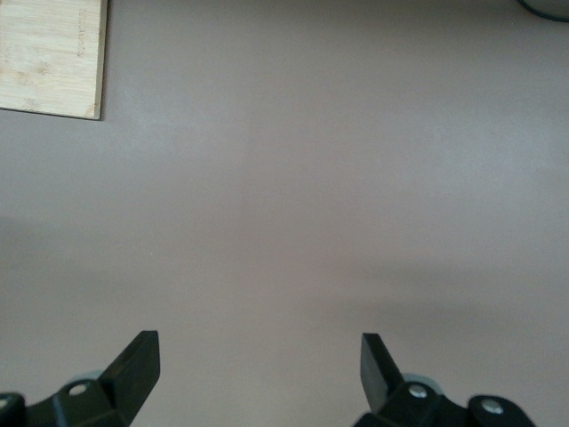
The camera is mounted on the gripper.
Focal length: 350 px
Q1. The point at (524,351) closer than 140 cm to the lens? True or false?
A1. True

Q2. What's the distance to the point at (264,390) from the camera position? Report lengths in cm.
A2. 58.2 cm

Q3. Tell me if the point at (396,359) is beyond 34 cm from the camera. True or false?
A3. True

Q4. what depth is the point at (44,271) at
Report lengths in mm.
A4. 561 mm

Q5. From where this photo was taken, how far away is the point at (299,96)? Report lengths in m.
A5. 0.530 m

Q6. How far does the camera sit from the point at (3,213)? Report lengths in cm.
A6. 55.0 cm

